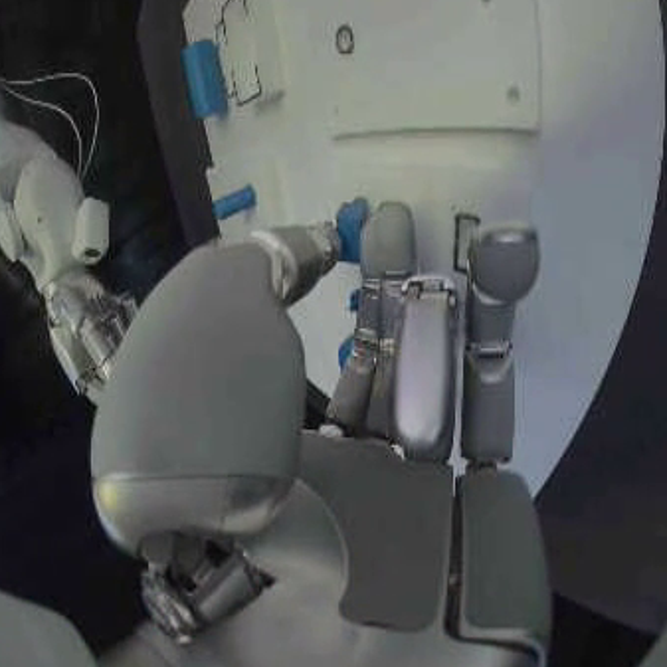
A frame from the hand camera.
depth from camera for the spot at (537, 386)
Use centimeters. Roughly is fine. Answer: 12 cm.
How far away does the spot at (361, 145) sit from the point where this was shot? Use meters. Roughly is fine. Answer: 0.13 m.
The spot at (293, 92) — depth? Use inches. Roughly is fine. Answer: 6 in.
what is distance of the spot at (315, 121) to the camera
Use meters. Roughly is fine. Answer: 0.14 m.
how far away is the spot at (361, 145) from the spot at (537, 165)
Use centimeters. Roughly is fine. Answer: 9 cm.
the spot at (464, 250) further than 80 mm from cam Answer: Yep.
